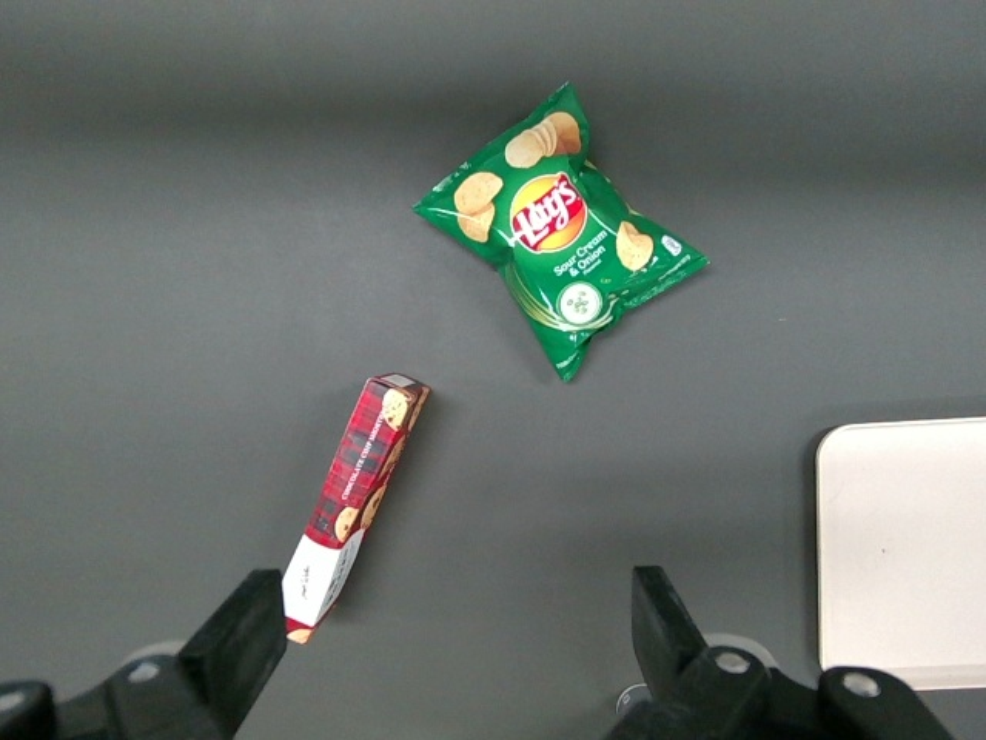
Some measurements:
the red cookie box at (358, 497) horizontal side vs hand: Left
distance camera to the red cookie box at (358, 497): 49.5 centimeters
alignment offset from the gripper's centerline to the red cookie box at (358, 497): Left by 10.2 centimeters, down by 10.0 centimeters
